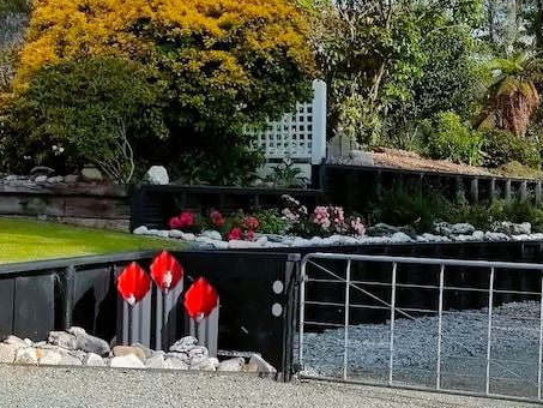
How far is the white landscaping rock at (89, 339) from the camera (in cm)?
1191.4
